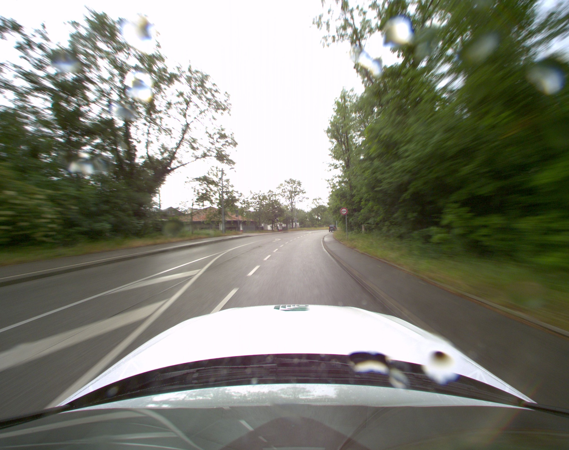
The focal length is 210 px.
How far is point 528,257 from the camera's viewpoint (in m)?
3.97

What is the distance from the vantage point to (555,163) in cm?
392

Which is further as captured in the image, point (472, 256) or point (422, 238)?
point (422, 238)

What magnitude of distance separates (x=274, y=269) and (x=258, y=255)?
3.31m

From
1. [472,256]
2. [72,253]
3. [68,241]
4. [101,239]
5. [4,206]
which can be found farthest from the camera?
[101,239]

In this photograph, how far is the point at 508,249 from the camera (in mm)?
5284

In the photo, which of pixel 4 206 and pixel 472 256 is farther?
pixel 4 206

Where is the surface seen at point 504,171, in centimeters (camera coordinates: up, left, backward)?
(144, -611, -601)

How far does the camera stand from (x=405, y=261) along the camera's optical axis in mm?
6489

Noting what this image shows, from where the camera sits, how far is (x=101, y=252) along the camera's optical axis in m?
11.2

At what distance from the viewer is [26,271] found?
265 inches

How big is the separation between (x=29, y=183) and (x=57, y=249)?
3876 millimetres

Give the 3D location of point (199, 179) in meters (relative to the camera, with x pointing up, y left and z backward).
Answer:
(4.75, 9.82, -23.44)

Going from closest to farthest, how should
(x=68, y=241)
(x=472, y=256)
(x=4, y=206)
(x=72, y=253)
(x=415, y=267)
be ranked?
(x=415, y=267), (x=472, y=256), (x=4, y=206), (x=72, y=253), (x=68, y=241)

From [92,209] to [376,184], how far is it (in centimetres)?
1676

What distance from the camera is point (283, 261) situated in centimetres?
914

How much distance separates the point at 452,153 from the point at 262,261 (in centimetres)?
717

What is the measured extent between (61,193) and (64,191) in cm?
34

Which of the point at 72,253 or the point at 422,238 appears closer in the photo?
the point at 422,238

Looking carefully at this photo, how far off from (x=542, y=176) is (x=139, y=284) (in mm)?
9011

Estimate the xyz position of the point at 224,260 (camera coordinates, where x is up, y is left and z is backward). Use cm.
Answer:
(-158, 276, -922)

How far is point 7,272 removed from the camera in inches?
255

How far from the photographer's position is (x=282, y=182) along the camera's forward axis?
67724 mm
